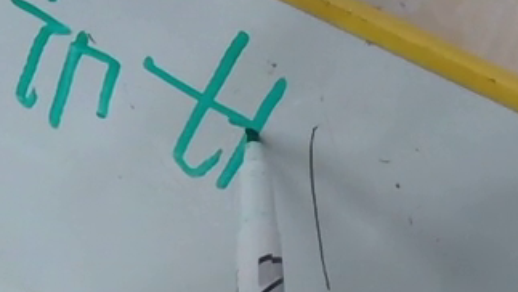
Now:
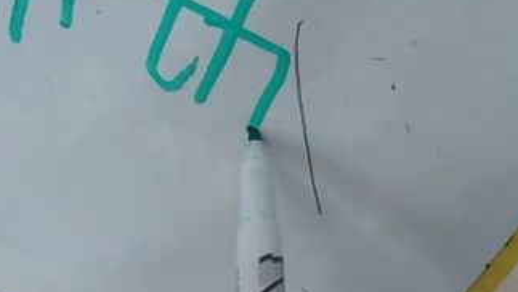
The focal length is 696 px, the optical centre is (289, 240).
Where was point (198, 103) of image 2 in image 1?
[219, 188]
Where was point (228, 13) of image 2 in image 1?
[250, 115]
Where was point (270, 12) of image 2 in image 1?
[288, 117]
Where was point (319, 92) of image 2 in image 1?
[331, 185]
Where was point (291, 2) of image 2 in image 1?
[307, 110]
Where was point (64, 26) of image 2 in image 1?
[100, 117]
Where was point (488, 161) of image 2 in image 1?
[482, 252]
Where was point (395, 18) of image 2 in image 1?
[400, 129]
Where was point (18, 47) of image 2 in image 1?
[56, 131]
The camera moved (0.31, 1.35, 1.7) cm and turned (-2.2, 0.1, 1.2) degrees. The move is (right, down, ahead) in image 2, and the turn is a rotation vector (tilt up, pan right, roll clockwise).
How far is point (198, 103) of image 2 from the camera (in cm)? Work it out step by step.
In image 1: (219, 188)
Lens distortion: small
With the camera's turn undone = (219, 188) rotated by (2.2, -0.1, -1.2) degrees = (216, 163)
Parallax in y = 163 - 103 = 60 px
Pixels from centre = 163 - 240 = -77 px
Depth = (focal length * move down - pixels from centre * move ahead) / parallax = (696 * 1.35 - (-77) * 1.7) / 60 = (939.6 - (-130.9)) / 60 = 1070.5 / 60 = 17.8 cm
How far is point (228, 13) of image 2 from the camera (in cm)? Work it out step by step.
In image 1: (250, 115)
Lens distortion: small
With the camera's turn undone = (250, 115) rotated by (2.2, -0.1, -1.2) degrees = (246, 88)
Parallax in y = 88 - 13 = 75 px
Pixels from centre = 88 - 240 = -152 px
Depth = (focal length * move down - pixels from centre * move ahead) / parallax = (696 * 1.35 - (-152) * 1.7) / 75 = (939.6 - (-258.4)) / 75 = 1198 / 75 = 16.0 cm
